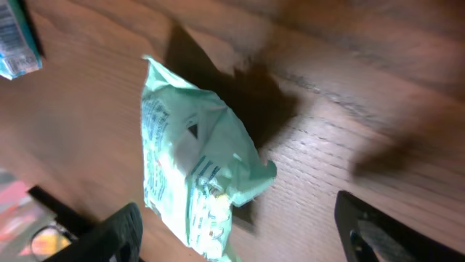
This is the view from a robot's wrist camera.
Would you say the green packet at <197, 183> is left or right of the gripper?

left

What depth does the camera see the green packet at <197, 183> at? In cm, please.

~8.3cm

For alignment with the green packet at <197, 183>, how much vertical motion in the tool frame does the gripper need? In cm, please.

up by 2.0cm

